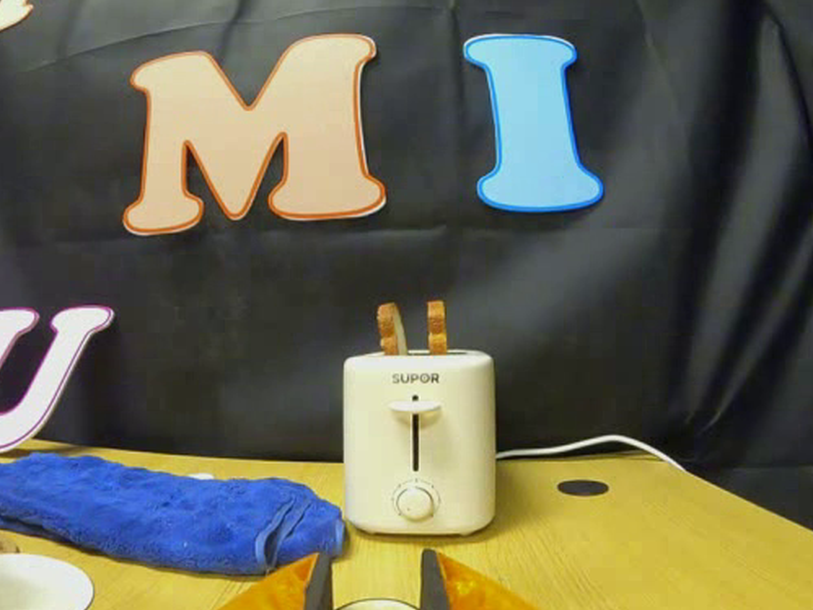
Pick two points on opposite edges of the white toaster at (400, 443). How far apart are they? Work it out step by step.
True size ≈ 12.7 cm
Edges: (345, 444), (494, 442)
Size in pixels = √((494 - 345)² + (444 - 442)²) = 149 px
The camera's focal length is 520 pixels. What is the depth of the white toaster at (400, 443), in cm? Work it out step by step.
Distance from the camera = focal length × true size / size in pixels = 520 × 12.7 / 149 = 44.3 cm
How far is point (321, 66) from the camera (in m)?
0.668
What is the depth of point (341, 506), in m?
0.516
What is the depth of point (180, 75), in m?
0.672
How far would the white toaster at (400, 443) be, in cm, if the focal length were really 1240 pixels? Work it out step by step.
Distance from the camera = focal length × true size / size in pixels = 1240 × 12.7 / 149 = 105.7 cm
